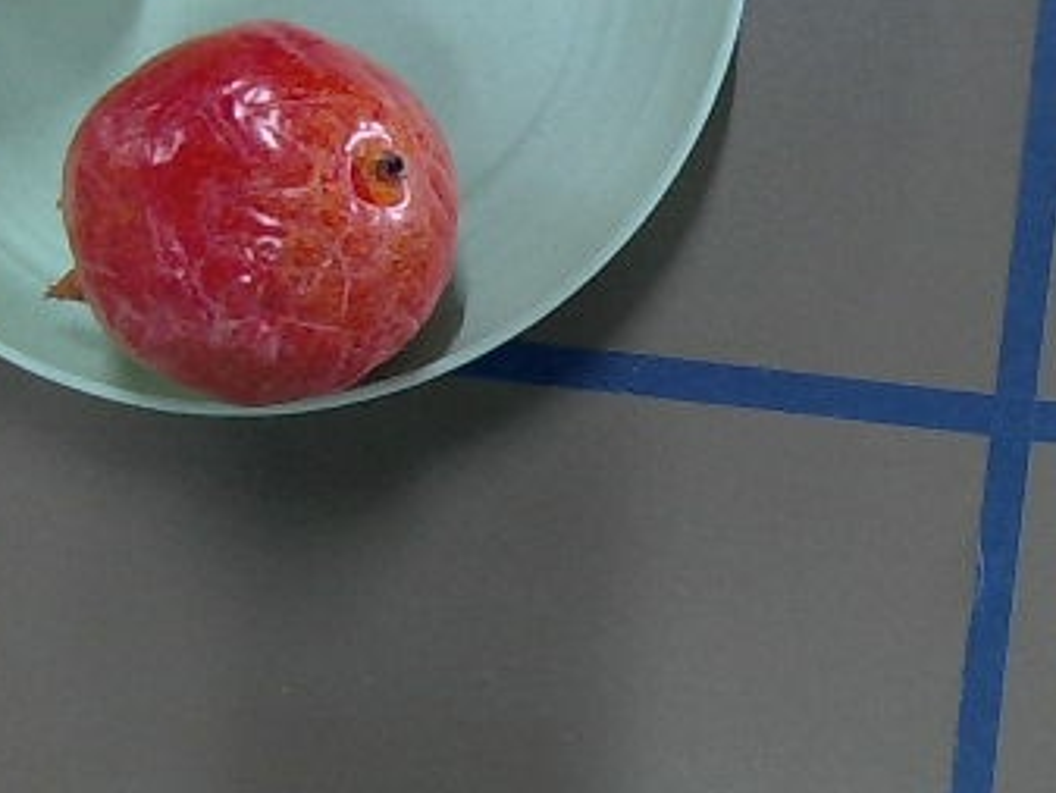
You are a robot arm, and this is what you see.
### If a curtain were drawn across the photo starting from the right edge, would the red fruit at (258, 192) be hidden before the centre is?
No.

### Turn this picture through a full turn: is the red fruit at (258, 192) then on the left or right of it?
Left.

